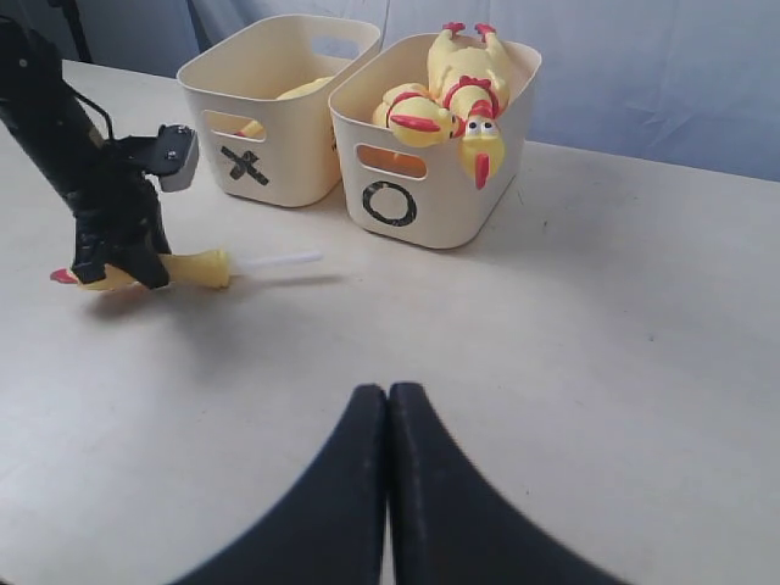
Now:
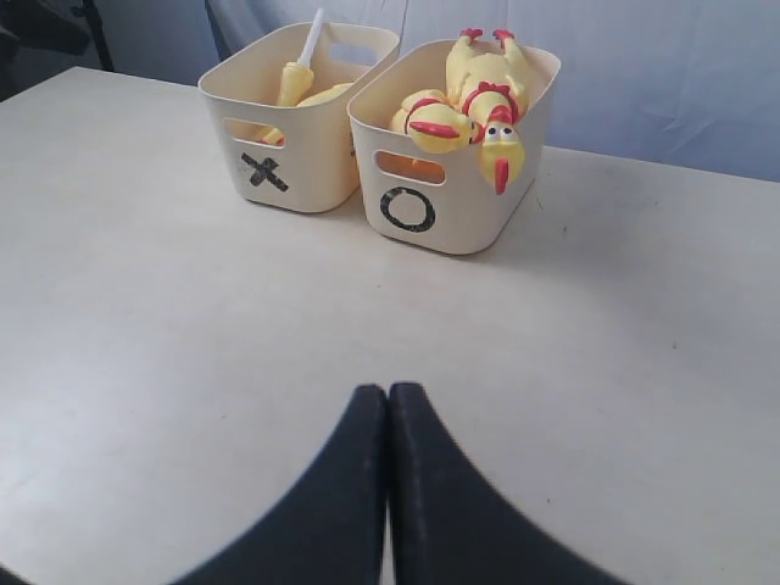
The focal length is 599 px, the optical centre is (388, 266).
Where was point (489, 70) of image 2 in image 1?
[470, 64]
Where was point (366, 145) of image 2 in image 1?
[347, 139]
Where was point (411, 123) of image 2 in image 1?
[392, 117]
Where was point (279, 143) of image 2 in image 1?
[259, 136]
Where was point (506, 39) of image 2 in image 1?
[488, 34]
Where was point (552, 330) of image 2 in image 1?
[533, 324]
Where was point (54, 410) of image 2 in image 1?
[29, 407]
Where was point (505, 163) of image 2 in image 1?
[485, 158]
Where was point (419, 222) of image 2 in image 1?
[401, 216]
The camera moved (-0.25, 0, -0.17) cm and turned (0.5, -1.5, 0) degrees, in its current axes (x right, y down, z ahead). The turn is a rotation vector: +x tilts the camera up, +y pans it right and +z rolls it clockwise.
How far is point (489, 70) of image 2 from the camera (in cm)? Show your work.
Match in image 1: (470, 64)
Lens distortion: small
With the camera's turn undone = (470, 64) rotated by (-0.5, 1.5, 0) degrees = (486, 69)
Disparity in x = 486 - 489 = -3 px, too small to triangulate
Depth by eye ~ 59.2 cm
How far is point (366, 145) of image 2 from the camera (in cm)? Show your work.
Match in image 1: (347, 139)
Lens distortion: small
With the camera's turn undone = (347, 139) rotated by (-0.5, 1.5, 0) degrees = (363, 145)
Disparity in x = 363 - 366 = -3 px, too small to triangulate
Depth by eye ~ 60.3 cm
